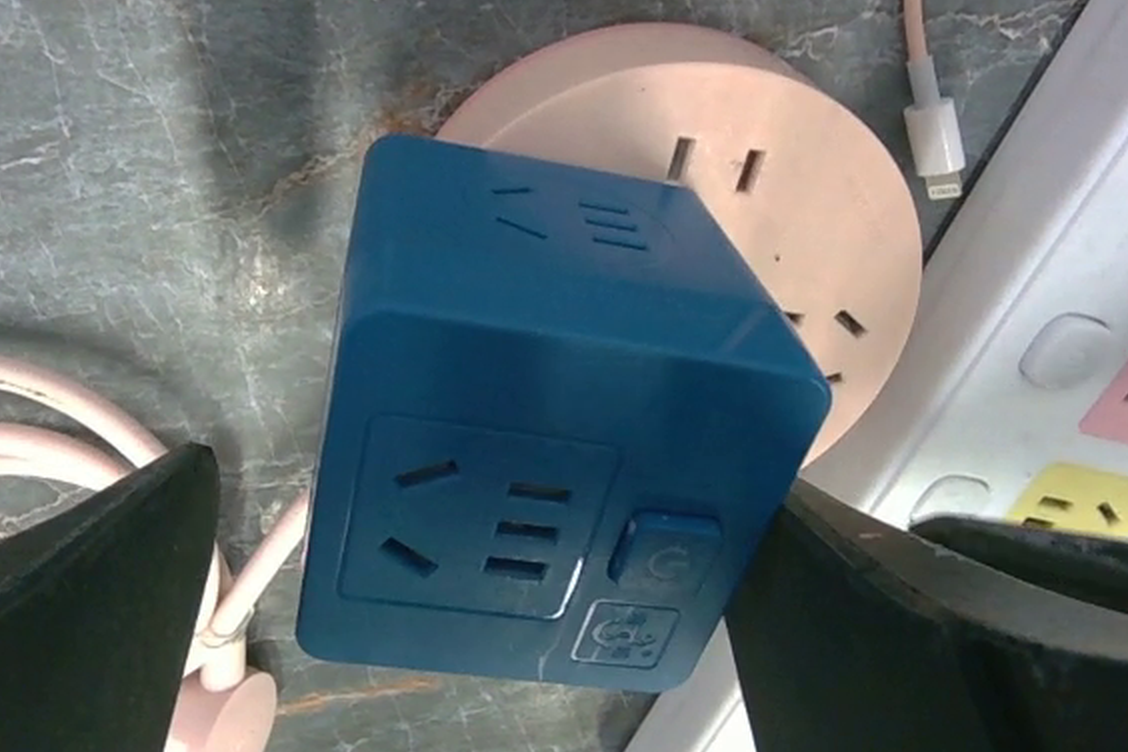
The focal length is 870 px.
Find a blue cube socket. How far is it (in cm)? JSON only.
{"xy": [581, 393], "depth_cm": 9.6}
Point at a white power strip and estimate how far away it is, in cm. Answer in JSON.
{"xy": [1093, 241], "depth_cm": 15.8}
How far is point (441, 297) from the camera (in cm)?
9.4
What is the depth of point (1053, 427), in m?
0.18
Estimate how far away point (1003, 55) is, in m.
0.17
